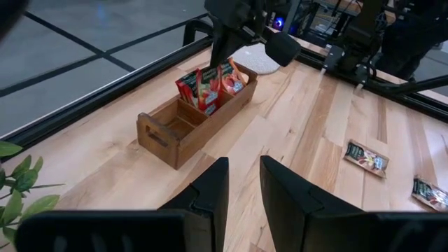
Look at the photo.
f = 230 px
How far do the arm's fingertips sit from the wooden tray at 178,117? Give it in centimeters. Around 29.9 centimeters
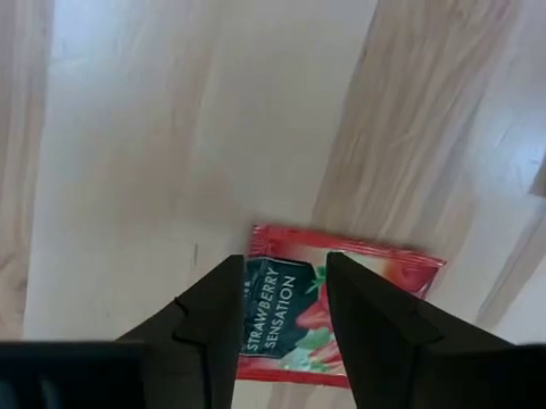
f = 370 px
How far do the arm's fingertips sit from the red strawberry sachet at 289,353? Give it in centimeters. Around 5.5 centimeters
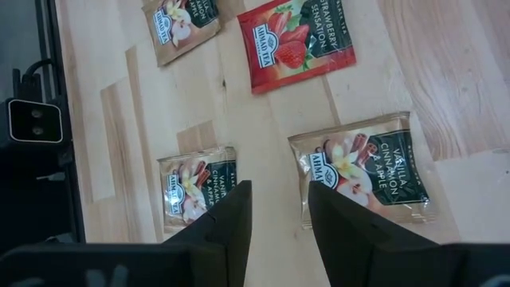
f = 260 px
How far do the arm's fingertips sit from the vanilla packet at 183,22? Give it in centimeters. Around 18.7 centimeters
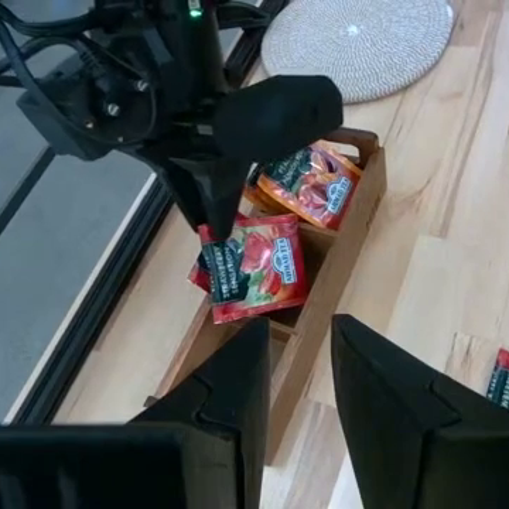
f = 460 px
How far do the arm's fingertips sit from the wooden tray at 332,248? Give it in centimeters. Around 21.6 centimeters
